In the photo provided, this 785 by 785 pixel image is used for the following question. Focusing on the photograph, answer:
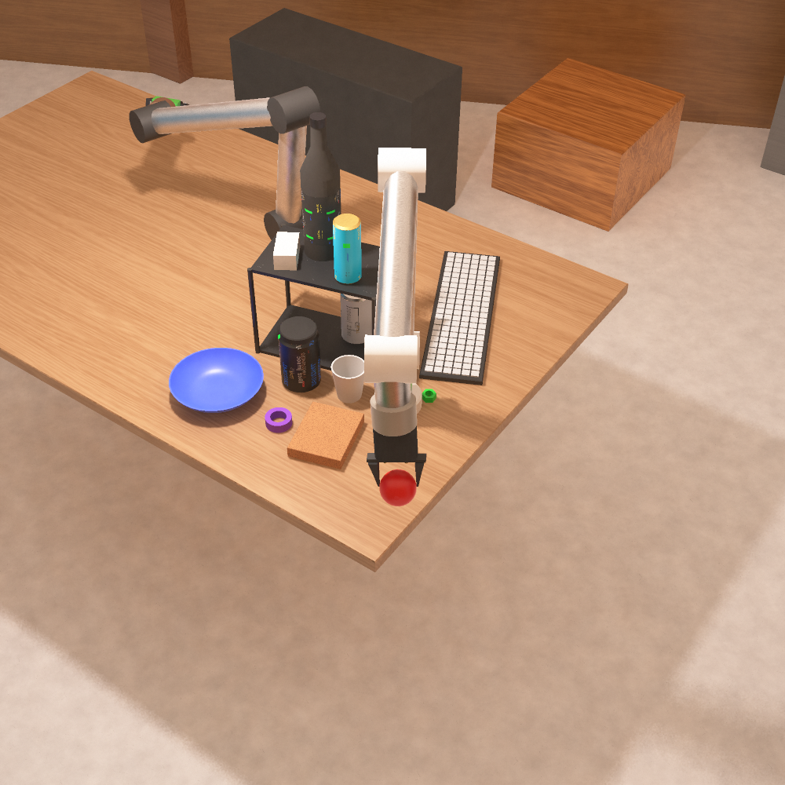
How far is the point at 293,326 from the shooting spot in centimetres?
220.8

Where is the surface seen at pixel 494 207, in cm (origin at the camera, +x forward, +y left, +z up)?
(414.1, -37.7, 68.1)

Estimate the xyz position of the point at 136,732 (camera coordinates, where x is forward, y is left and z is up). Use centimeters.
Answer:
(257.4, 58.5, -77.7)

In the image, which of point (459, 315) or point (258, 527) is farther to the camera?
point (258, 527)

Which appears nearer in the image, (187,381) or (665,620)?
(187,381)

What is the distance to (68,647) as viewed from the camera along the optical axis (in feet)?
8.98

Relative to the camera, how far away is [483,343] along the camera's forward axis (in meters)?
2.37

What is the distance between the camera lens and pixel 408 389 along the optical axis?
1.71 metres

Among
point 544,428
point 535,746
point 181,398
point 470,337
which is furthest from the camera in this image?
point 544,428

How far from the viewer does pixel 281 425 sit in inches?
85.96

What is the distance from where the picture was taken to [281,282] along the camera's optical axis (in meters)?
2.54

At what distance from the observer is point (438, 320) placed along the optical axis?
2.42 m

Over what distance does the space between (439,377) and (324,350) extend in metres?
0.26

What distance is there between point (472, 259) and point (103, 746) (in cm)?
139.0

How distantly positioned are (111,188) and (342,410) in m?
1.02

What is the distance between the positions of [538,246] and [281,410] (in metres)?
1.98

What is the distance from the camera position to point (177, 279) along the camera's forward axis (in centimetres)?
254.8
